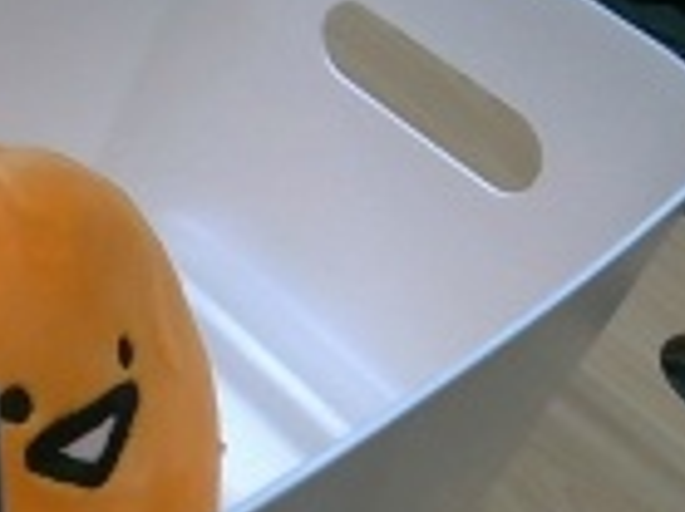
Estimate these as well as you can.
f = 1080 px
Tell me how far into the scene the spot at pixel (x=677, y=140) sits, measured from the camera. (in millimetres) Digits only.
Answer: 267
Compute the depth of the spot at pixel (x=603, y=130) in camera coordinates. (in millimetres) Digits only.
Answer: 284
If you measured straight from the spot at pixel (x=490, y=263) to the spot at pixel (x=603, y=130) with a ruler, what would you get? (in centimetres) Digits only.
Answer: 5.3
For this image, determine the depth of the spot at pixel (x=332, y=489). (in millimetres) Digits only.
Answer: 162
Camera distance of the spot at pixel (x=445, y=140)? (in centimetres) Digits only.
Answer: 49.2
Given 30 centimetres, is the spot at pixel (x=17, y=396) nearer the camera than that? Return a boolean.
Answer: True
